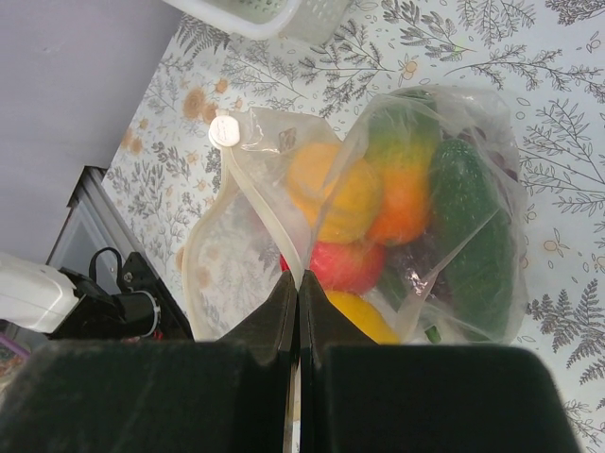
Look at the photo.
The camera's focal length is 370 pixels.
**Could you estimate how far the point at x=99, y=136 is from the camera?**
63.9 cm

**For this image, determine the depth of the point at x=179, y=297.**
51.6 cm

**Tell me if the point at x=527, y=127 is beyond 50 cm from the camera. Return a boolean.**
false

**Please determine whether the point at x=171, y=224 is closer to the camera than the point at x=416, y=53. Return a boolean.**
false

